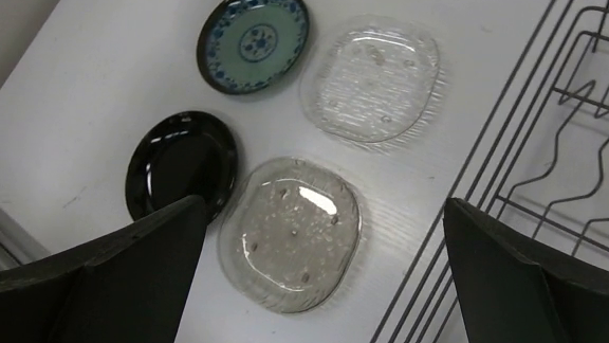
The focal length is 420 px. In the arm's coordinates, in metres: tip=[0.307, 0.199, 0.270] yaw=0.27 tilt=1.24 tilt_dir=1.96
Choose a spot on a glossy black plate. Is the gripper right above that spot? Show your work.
Glossy black plate: pixel (181, 164)
Spot straight below the gripper: (422, 265)
Error right in the image ≈ -0.268 m
Error up in the image ≈ 0.118 m
Image right, in the arm's axes = (cos(yaw), sin(yaw)) = (cos(0.27), sin(0.27)) = (0.964, 0.267)
Image up, in the arm's axes = (-sin(yaw), cos(yaw)) = (-0.267, 0.964)
Move = error right * image right + error up * image up = -0.268 * (0.964, 0.267) + 0.118 * (-0.267, 0.964) = (-0.290, 0.042) m
Target = tip + move = (0.307, 0.199) + (-0.290, 0.042) = (0.017, 0.241) m
Distance to move = sqrt((-0.290)^2 + 0.042^2) = 0.293 m
Lined up (within 0.02 m)? 0.293 >= 0.02, so no
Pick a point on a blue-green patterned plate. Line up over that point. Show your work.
Blue-green patterned plate: pixel (254, 38)
Spot straight below the gripper: (422, 265)
Error right in the image ≈ -0.184 m
Error up in the image ≈ 0.271 m
Image right, in the arm's axes = (cos(yaw), sin(yaw)) = (cos(0.27), sin(0.27)) = (0.964, 0.267)
Image up, in the arm's axes = (-sin(yaw), cos(yaw)) = (-0.267, 0.964)
Move = error right * image right + error up * image up = -0.184 * (0.964, 0.267) + 0.271 * (-0.267, 0.964) = (-0.250, 0.212) m
Target = tip + move = (0.307, 0.199) + (-0.250, 0.212) = (0.057, 0.411) m
Distance to move = sqrt((-0.250)^2 + 0.212^2) = 0.328 m
Already lined up (within 0.02 m)? 0.328 >= 0.02, so no
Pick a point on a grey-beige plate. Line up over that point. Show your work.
Grey-beige plate: pixel (292, 232)
Spot straight below the gripper: (422, 265)
Error right in the image ≈ -0.127 m
Error up in the image ≈ 0.035 m
Image right, in the arm's axes = (cos(yaw), sin(yaw)) = (cos(0.27), sin(0.27)) = (0.964, 0.267)
Image up, in the arm's axes = (-sin(yaw), cos(yaw)) = (-0.267, 0.964)
Move = error right * image right + error up * image up = -0.127 * (0.964, 0.267) + 0.035 * (-0.267, 0.964) = (-0.132, 0.000) m
Target = tip + move = (0.307, 0.199) + (-0.132, 0.000) = (0.175, 0.199) m
Distance to move = sqrt((-0.132)^2 + 0.000^2) = 0.132 m
Already lined up (within 0.02 m)? 0.132 >= 0.02, so no
